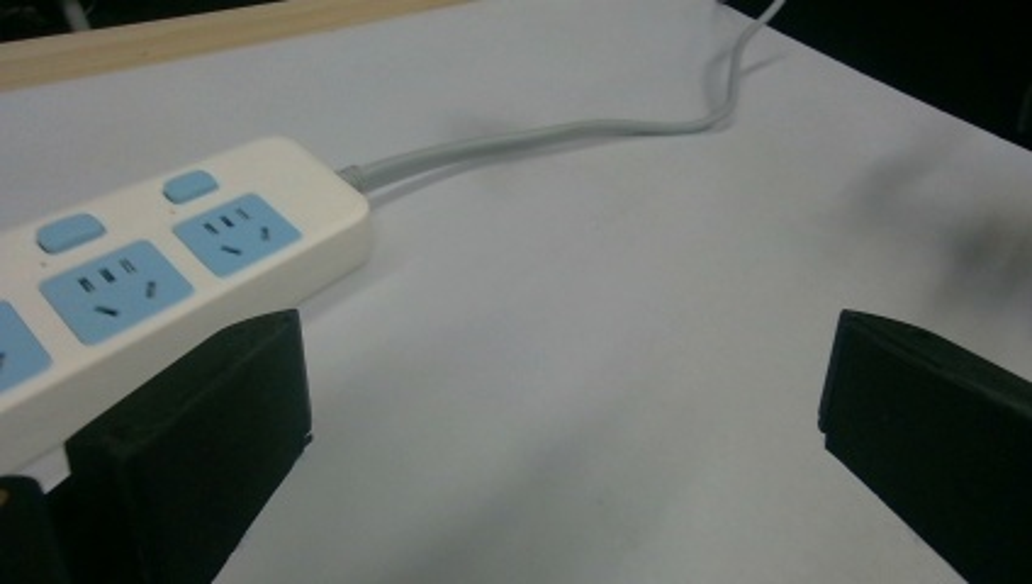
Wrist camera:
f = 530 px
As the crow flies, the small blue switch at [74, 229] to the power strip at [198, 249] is 4.2 centimeters.
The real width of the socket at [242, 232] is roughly 3.2 centimeters.
